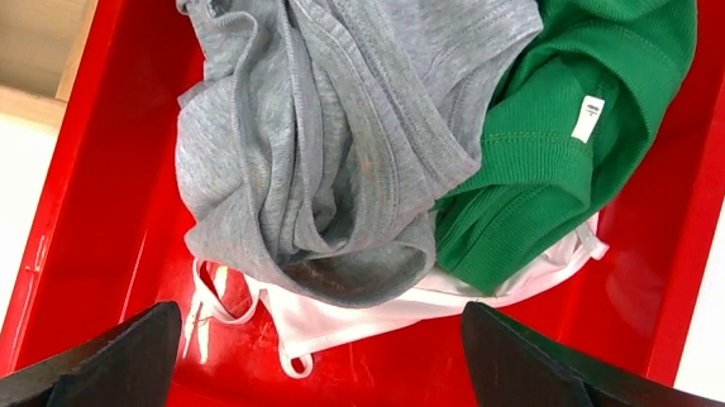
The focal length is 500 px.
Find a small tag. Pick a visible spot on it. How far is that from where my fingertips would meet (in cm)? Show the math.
Where the fingertips would meet: pixel (319, 315), depth ≈ 14.9 cm
Small tag: pixel (591, 105), depth ≈ 20.8 cm
Forward = object depth - fingertip depth = 20.8 - 14.9 = 5.9 cm
Right of the fingertips ≈ 11.5 cm
Down from the fingertips ≈ -8.1 cm
Distance = sqrt(forward^2 + right^2 + down^2) = sqrt(5.9^2 + 11.5^2 + (-8.1)^2) = 15.3 cm
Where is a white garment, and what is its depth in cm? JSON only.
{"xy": [313, 326], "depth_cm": 27.7}
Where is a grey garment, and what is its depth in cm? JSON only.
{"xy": [358, 56], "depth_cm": 15.9}
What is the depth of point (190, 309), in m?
0.296
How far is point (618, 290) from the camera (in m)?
0.240
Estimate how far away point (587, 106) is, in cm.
20.8
